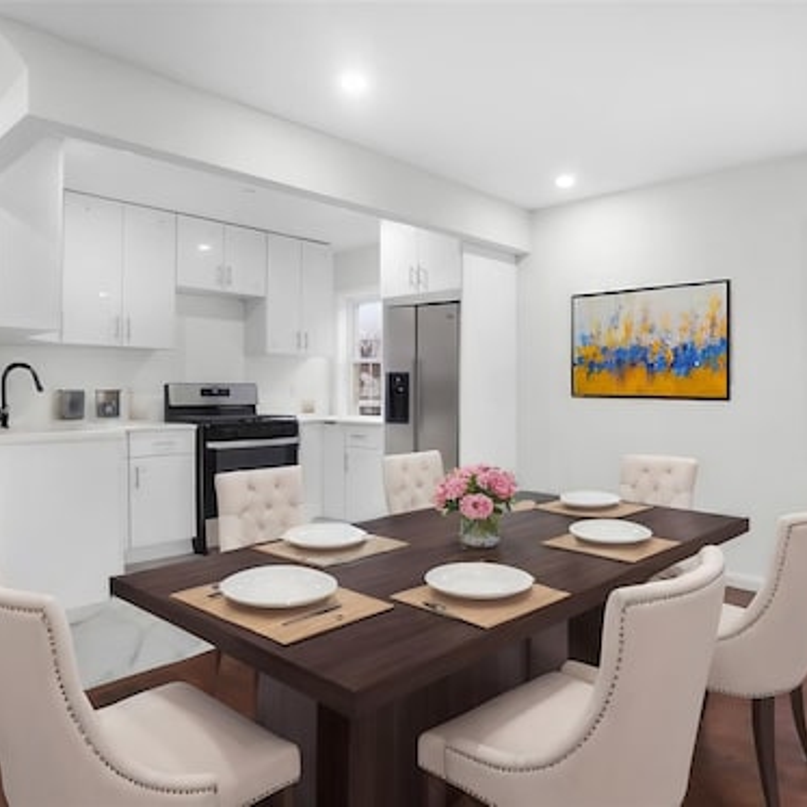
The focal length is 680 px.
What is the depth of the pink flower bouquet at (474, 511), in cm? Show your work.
Endpoints: (476, 464), (476, 547)
Actual size: about 26.3 cm
Apparent size = 547 - 464 = 83 px
Depth = focal length * actual size / apparent size = 680 * 26.3 / 83 = 215.5 cm
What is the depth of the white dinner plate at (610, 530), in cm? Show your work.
Endpoints: (569, 531), (652, 531)
Actual size: about 27.4 cm
Apparent size = 652 - 569 = 83 px
Depth = focal length * actual size / apparent size = 680 * 27.4 / 83 = 224.5 cm
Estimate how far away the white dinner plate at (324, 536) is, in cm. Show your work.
Endpoints: (279, 537), (368, 537)
Actual size: about 28.1 cm
Apparent size = 368 - 279 = 89 px
Depth = focal length * actual size / apparent size = 680 * 28.1 / 89 = 214.7 cm
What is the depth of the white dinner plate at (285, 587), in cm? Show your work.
Endpoints: (217, 587), (338, 587)
Actual size: about 29.4 cm
Apparent size = 338 - 217 = 121 px
Depth = focal length * actual size / apparent size = 680 * 29.4 / 121 = 165.2 cm
